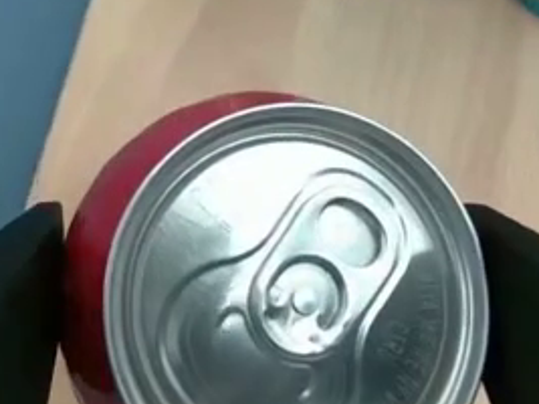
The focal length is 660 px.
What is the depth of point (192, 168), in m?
0.085
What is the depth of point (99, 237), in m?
0.086
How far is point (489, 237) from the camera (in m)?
0.093
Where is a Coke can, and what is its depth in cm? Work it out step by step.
Position in the image: (275, 318)
Opposite edges: (67, 288), (485, 288)
Size in the image = 485 - 67 = 418 px
True size: about 5.5 cm
Distance from the camera = focal length * true size / size in the image = 660 * 5.5 / 418 = 8.7 cm
